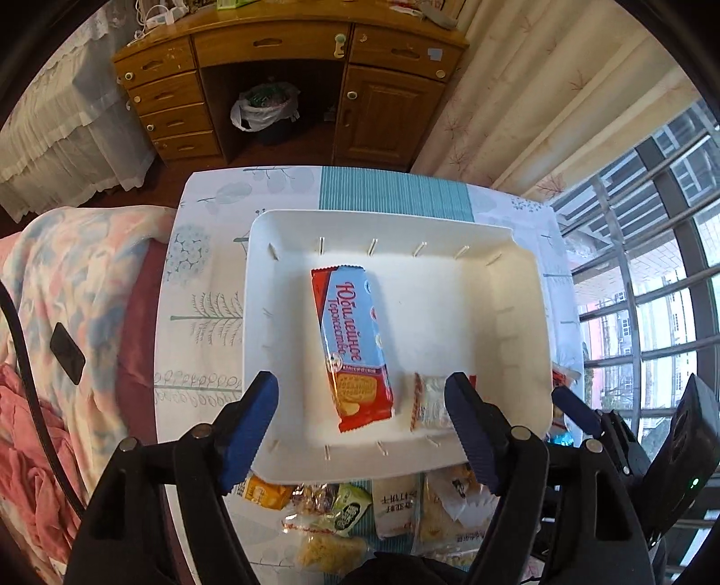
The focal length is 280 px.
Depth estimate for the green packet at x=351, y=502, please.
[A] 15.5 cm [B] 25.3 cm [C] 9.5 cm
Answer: B
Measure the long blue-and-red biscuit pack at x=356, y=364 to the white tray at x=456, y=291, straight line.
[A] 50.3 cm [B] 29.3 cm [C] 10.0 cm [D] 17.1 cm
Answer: D
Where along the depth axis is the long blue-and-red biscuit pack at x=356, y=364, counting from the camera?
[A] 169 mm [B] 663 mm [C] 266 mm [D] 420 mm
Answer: C
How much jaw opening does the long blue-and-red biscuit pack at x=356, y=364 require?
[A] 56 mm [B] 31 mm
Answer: A
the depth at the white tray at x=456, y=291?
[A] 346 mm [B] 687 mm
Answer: A
